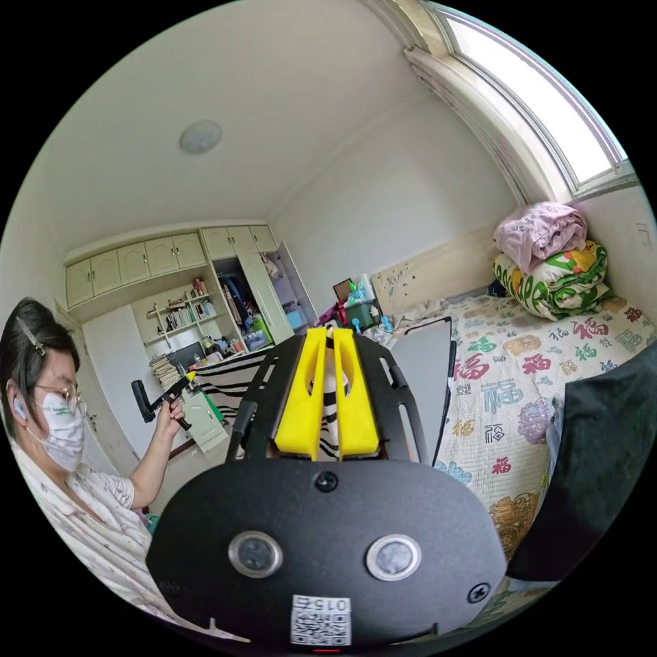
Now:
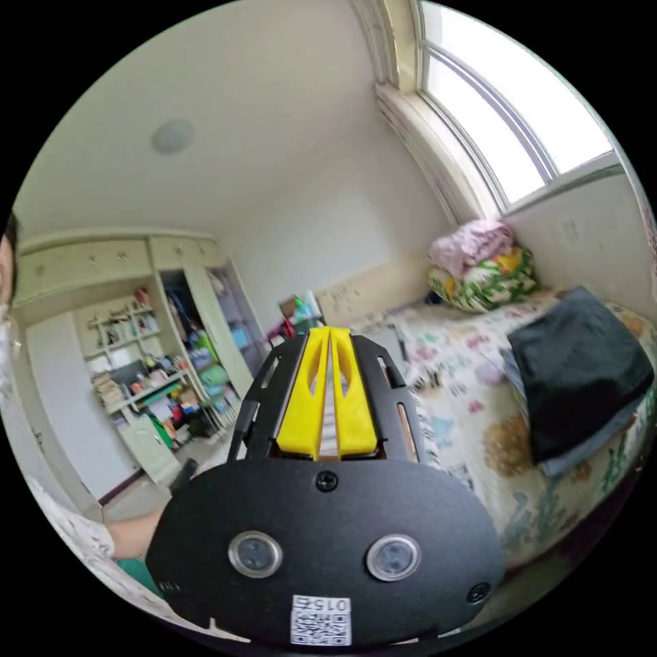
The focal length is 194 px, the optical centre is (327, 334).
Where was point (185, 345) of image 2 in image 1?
[240, 328]
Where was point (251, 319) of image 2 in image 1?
[306, 301]
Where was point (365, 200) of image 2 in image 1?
[420, 175]
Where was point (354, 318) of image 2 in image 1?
[410, 305]
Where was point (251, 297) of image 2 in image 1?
[305, 280]
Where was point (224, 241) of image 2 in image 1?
[276, 225]
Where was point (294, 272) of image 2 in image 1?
[348, 255]
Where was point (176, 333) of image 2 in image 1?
[232, 317]
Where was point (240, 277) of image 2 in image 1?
[294, 260]
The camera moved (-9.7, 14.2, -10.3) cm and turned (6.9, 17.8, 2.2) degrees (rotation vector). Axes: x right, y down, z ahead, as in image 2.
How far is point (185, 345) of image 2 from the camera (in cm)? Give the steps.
Same point in image 1: (240, 328)
Lens distortion: too large to triangulate
Estimated depth ~ 278.3 cm
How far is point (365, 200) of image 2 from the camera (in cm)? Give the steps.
Same point in image 1: (420, 175)
Lens distortion: too large to triangulate
Estimated depth ~ 256.7 cm
